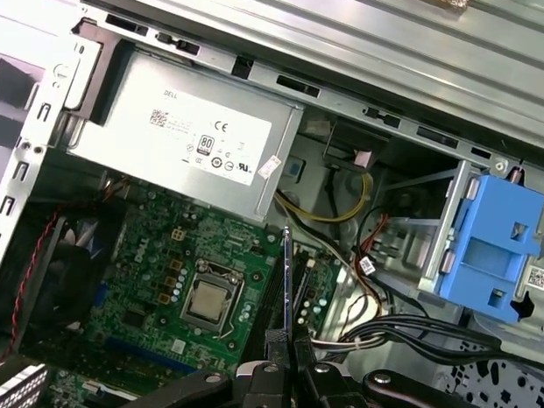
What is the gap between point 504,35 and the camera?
21.3 centimetres

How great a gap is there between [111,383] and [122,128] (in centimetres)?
21.0

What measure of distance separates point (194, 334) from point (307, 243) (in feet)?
0.492

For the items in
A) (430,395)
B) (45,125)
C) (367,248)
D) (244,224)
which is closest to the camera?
(430,395)

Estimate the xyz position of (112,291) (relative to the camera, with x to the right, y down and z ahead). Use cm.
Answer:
(-16.4, 9.1, 35.3)

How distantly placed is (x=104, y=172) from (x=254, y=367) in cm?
24.2

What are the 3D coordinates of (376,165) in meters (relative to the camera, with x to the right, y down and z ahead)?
(0.110, -0.041, 0.369)

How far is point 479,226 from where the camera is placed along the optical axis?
21.0 centimetres

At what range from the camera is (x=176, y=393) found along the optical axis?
90mm

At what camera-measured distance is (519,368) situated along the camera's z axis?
282 mm

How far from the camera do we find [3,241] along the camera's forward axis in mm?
200

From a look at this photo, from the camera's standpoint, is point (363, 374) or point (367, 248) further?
point (363, 374)

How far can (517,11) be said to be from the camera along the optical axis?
217 mm

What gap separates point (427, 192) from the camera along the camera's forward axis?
0.895 feet

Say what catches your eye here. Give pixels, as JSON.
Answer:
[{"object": "ram", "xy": [287, 275]}]

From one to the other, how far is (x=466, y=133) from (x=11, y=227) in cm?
27.8

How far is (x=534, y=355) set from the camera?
0.605ft
